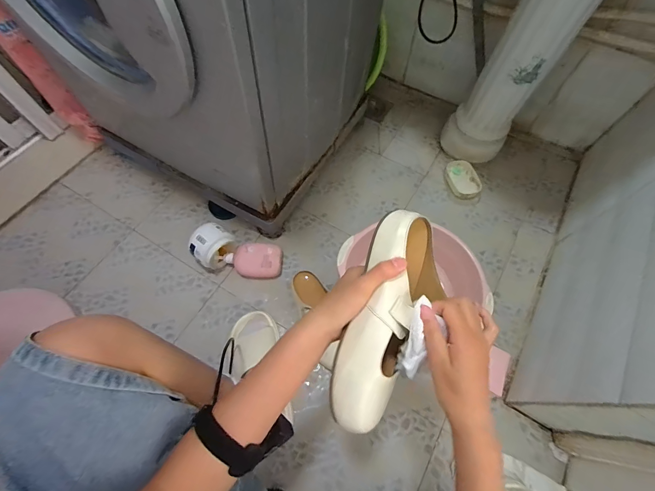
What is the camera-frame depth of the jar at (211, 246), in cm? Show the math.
Opposite edges: (211, 222), (211, 270)
True size across the view ≈ 12.0 cm
Size in pixels = 270 - 222 = 48 px
Focal length ≈ 320 px
Distance from the camera = focal length · true size / size in pixels = 320 · 12.0 / 48 = 80.0 cm
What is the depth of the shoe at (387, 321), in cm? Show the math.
Opposite edges: (422, 215), (354, 433)
True size across the view ≈ 25.5 cm
Size in pixels = √((422 - 354)² + (433 - 215)²) = 228 px
Distance from the camera = focal length · true size / size in pixels = 320 · 25.5 / 228 = 35.8 cm
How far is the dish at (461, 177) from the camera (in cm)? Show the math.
Opposite edges: (452, 160), (472, 198)
True size across the view ≈ 13.0 cm
Size in pixels = √((472 - 452)² + (198 - 160)²) = 43 px
Distance from the camera = focal length · true size / size in pixels = 320 · 13.0 / 43 = 96.7 cm
